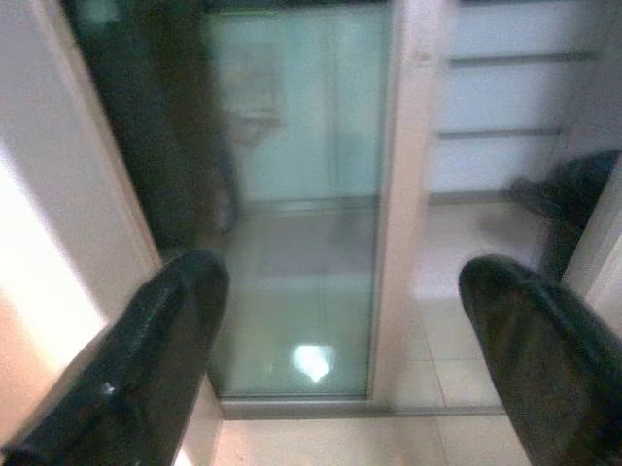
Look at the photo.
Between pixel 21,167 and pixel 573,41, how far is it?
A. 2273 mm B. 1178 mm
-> B
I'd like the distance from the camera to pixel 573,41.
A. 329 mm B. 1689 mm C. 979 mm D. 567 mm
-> C
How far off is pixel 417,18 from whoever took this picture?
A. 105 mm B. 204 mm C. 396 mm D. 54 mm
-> C
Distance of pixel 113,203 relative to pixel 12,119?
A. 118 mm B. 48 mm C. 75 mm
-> A
